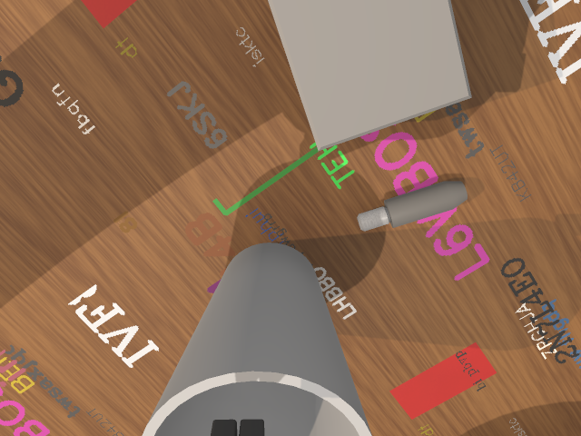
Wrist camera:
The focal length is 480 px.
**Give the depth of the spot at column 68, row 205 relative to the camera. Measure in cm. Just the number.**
22.1

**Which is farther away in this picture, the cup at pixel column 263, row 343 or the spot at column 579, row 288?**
spot at column 579, row 288

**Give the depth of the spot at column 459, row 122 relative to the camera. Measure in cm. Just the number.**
20.9

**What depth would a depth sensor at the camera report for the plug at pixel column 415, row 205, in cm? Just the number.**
20.8

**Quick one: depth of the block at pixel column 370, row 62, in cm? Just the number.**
15.0

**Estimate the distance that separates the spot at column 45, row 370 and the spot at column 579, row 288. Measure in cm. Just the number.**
27.6

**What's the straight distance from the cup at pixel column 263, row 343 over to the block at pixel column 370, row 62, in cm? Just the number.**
9.2

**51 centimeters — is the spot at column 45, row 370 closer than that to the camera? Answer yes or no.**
Yes

